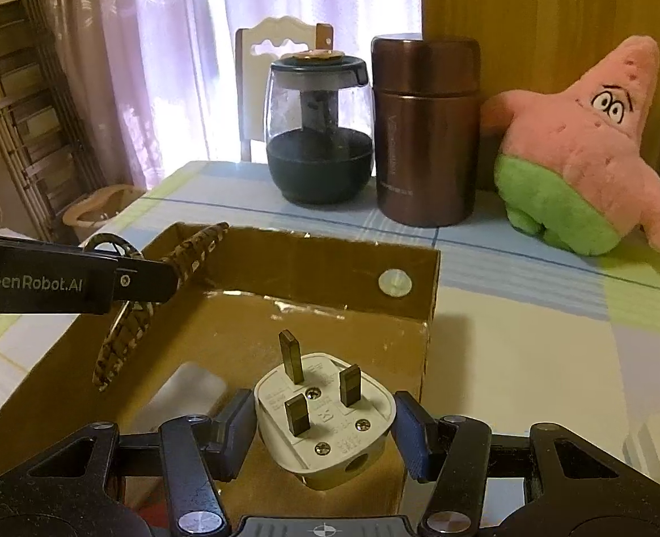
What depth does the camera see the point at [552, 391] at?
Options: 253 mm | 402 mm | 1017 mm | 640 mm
253 mm
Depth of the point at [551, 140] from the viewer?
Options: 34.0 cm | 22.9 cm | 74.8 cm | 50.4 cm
34.0 cm
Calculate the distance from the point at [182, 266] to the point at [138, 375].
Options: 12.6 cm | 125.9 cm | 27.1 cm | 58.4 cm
12.6 cm
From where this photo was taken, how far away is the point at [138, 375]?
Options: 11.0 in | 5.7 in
11.0 in
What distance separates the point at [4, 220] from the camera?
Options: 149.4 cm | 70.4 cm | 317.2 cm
149.4 cm
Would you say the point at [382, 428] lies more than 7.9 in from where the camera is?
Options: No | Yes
No
